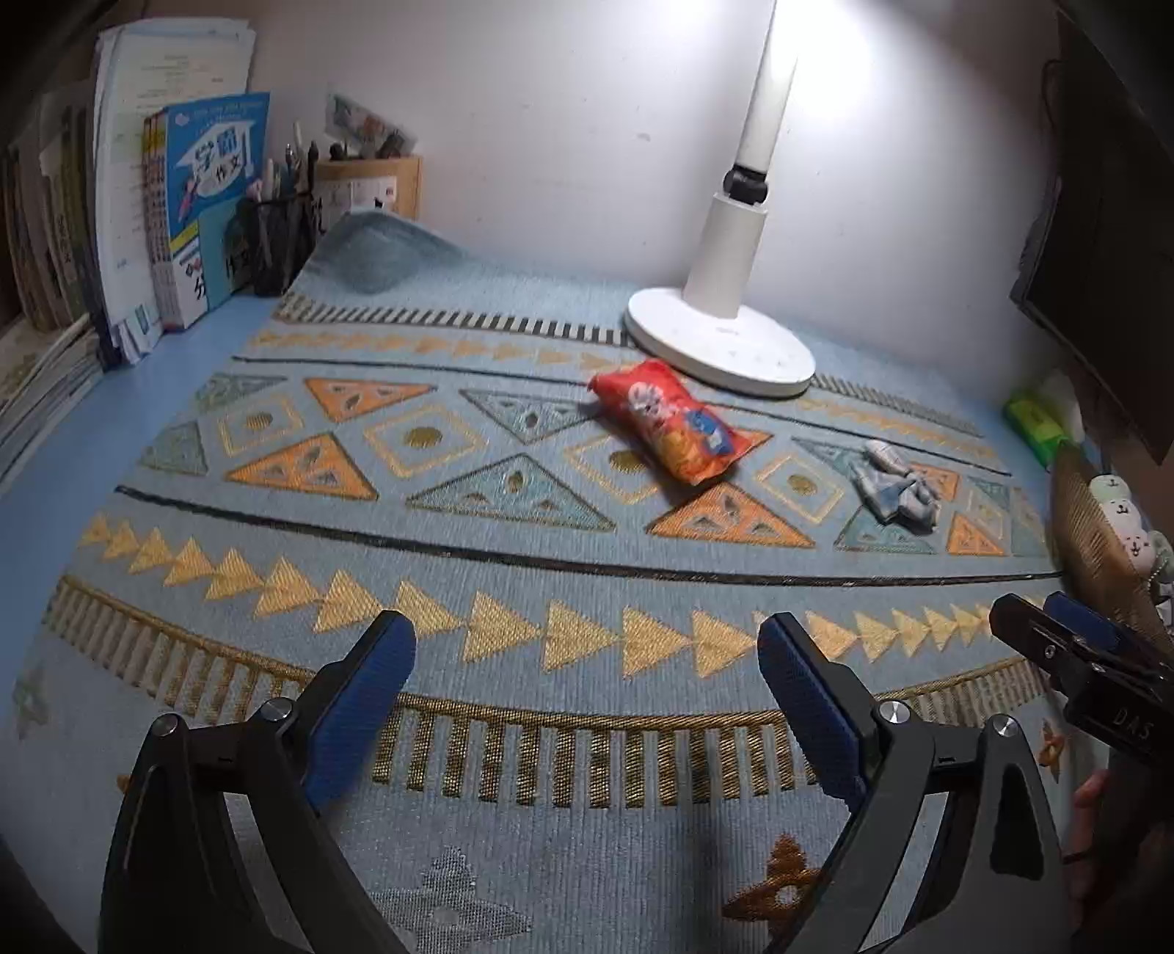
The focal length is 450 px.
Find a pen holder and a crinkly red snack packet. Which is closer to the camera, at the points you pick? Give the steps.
Pen holder: pixel (283, 235), depth ≈ 27.9 cm
Crinkly red snack packet: pixel (672, 420), depth ≈ 19.9 cm
Comparison: 19.9 < 27.9
Closer to the camera: crinkly red snack packet
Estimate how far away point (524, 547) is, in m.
0.17
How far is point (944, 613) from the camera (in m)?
0.17
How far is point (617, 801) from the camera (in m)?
0.10
